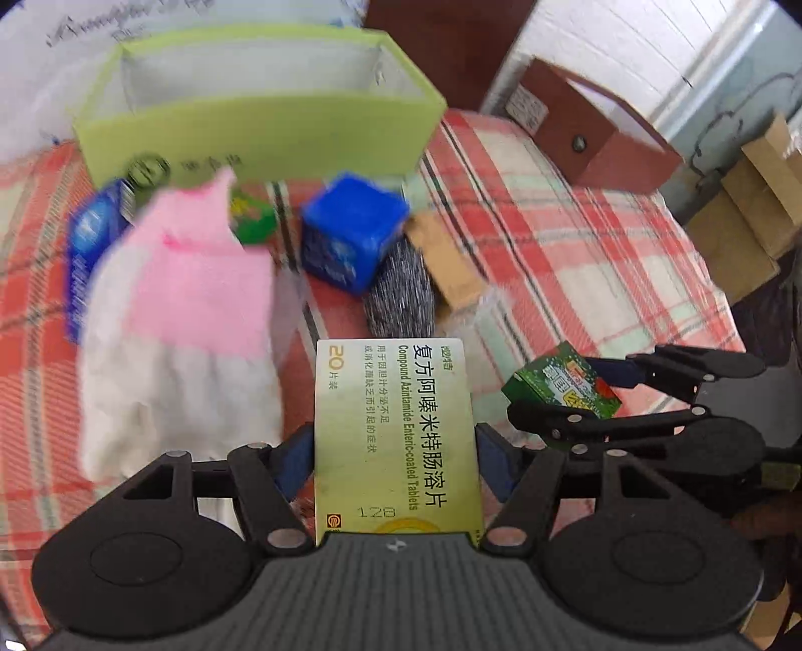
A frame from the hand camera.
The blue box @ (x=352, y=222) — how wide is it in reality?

Approx. 5.6 cm.

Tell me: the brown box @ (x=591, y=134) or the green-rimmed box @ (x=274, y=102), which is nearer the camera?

The green-rimmed box.

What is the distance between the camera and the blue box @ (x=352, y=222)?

Approx. 20.8 cm.

